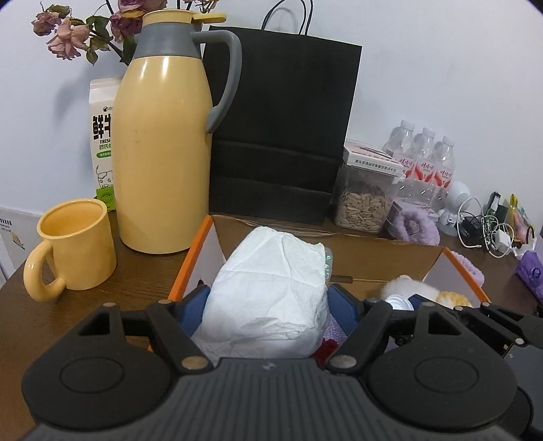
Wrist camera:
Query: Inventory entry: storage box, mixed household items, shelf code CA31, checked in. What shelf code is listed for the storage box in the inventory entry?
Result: The shelf code listed for the storage box is CA31.
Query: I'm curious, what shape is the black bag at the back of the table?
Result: Tall and rectangular
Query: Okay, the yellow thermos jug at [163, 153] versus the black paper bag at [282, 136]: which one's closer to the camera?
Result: The yellow thermos jug.
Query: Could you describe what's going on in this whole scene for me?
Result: A dark gripper reaches in from the bottom of the view, in front of an open box of assorted items with a crumpled white bundle at the front. The box sits on a brown tabletop crowded with household things, including a yellow jug, a yellow mug, a tall black bag and some clear bottles. A plain pale wall is behind it all.
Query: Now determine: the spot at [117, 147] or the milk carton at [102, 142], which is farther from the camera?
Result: The milk carton at [102, 142].
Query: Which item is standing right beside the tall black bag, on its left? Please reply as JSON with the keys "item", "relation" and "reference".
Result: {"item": "yellow jug with a grey handle", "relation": "next to, on the left of", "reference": "tall black bag"}
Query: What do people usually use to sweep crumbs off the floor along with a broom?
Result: A dustpan
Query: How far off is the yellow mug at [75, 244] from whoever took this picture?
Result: 21.0 cm.
